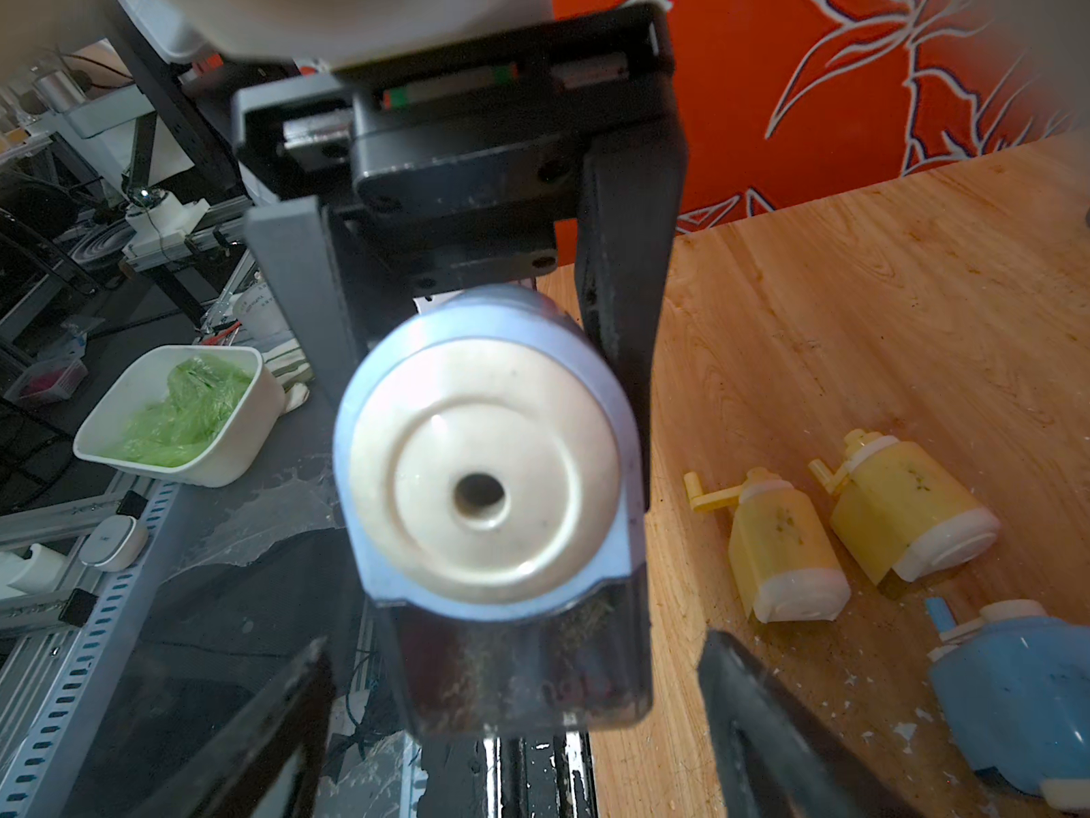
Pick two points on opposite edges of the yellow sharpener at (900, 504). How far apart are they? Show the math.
True size ≈ 8.0 cm
Opposite edges: (845, 546), (945, 470)
Size in pixels = sqrt((945 - 845)^2 + (546 - 470)^2) = 126 px
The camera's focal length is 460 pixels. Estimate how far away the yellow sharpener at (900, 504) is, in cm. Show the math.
Distance from the camera = focal length * true size / size in pixels = 460 * 8.0 / 126 = 29.2 cm
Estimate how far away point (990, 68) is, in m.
0.548
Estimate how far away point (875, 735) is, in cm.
27.2
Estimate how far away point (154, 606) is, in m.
0.461
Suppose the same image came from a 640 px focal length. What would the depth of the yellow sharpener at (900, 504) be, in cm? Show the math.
Distance from the camera = focal length * true size / size in pixels = 640 * 8.0 / 126 = 40.6 cm
